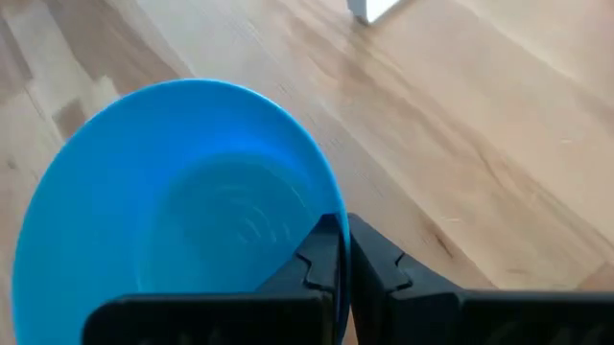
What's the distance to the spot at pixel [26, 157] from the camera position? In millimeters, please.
199
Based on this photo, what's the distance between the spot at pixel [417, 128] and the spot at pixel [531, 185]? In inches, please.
2.1
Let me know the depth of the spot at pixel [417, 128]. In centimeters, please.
15.2
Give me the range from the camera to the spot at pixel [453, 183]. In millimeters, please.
142
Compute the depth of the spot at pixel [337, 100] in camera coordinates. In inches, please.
6.5
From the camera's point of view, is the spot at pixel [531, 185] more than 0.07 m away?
yes
